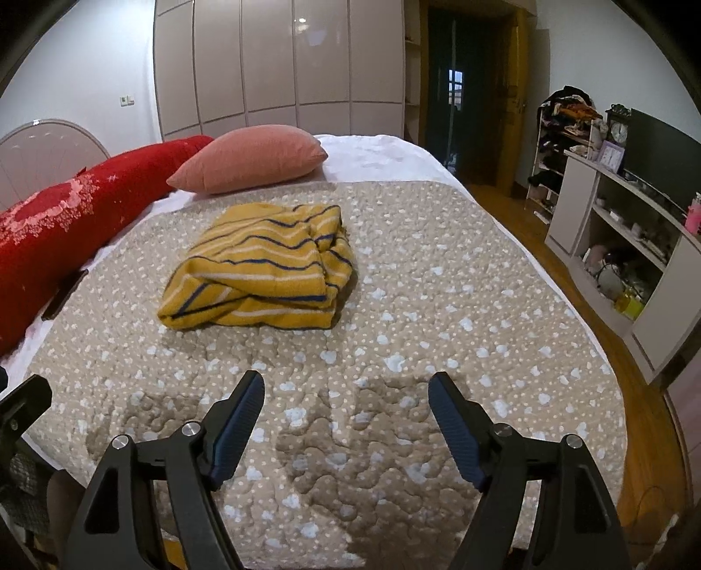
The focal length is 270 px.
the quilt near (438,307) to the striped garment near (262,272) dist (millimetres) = 183
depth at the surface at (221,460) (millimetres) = 64
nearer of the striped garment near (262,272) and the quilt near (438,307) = striped garment
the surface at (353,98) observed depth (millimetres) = 1652
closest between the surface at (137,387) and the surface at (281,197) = surface at (137,387)
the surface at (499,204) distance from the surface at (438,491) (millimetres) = 2398
